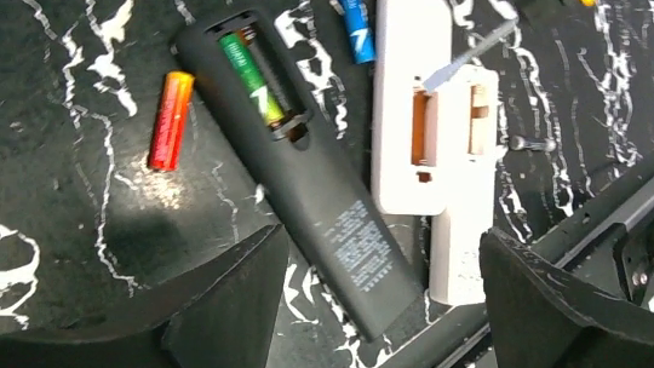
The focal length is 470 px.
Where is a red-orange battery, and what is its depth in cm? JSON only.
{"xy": [170, 120], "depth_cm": 20.1}
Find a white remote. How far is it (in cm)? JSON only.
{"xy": [412, 62], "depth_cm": 26.8}
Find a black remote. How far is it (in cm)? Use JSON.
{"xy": [315, 205], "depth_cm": 23.2}
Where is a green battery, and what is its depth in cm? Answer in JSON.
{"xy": [256, 82], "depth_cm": 21.2}
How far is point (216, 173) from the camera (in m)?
0.221
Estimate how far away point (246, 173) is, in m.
0.230
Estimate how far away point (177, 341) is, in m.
0.073
